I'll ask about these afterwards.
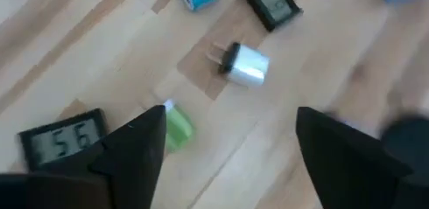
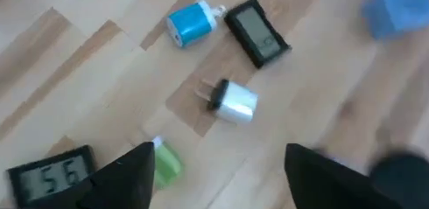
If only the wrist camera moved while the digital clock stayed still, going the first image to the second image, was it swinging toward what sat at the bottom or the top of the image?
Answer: The top
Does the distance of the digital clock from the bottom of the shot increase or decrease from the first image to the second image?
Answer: Decrease
